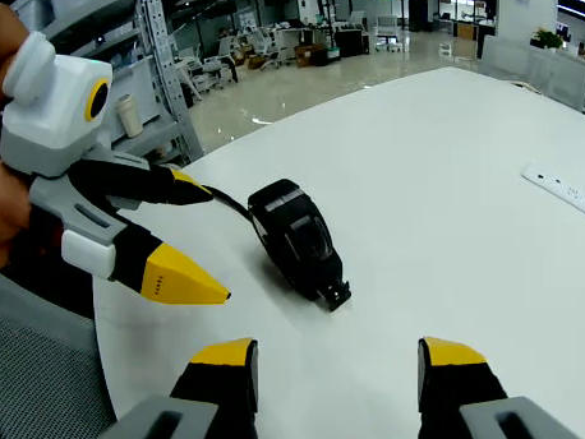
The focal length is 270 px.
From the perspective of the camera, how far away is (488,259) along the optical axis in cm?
20.9

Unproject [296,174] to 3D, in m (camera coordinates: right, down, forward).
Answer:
(0.005, -0.062, 0.371)

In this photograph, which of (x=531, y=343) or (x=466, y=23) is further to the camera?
(x=466, y=23)

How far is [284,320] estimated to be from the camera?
0.219 meters

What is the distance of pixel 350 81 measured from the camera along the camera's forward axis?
3147mm

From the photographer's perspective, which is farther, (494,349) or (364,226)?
(364,226)

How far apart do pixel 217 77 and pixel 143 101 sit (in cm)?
398.5

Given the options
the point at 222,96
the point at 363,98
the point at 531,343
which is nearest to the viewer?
the point at 531,343

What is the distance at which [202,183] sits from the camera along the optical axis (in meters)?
0.410

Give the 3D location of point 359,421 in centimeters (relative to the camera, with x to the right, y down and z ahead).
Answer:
(3.9, 14.2, 14.6)

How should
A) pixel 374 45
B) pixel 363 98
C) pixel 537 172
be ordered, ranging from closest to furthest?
pixel 537 172 → pixel 363 98 → pixel 374 45

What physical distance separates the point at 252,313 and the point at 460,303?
0.599 feet

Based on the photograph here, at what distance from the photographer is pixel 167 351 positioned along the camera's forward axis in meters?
0.215

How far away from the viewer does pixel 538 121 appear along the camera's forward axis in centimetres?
38.6

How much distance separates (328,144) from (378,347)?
1.052 ft

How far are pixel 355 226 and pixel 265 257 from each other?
0.100 metres

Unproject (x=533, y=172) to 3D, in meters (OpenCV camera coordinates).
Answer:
(0.350, -0.070, 0.278)

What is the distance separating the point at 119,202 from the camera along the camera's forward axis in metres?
0.193

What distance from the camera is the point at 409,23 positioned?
14.829ft

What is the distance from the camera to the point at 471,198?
0.891ft

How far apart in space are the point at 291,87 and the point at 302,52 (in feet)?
4.666

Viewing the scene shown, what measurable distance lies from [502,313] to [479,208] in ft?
0.445

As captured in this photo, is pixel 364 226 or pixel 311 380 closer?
pixel 311 380
